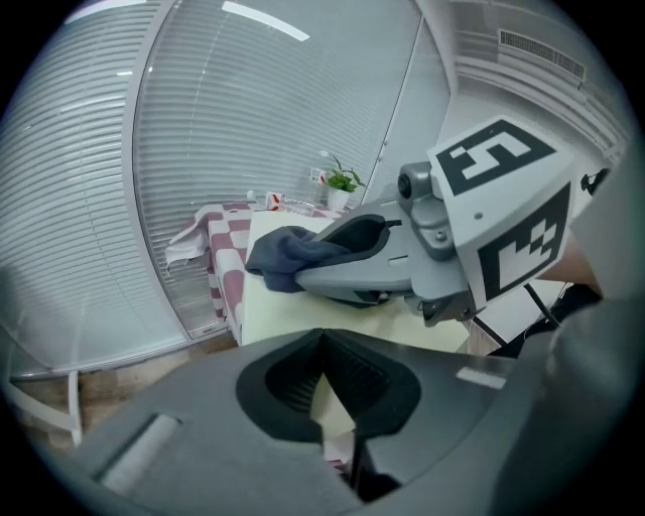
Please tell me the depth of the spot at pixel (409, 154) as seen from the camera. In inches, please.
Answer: Around 39.9 in.
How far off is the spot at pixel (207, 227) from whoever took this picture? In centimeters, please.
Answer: Somewhere near 35.7 cm.
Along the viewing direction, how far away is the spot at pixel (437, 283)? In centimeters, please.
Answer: That's 6.5 cm.
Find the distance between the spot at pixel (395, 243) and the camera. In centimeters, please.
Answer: Maybe 9.7 cm.
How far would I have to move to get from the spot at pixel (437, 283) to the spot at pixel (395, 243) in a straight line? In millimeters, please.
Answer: About 40 mm apart.
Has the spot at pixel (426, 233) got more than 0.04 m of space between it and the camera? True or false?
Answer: True
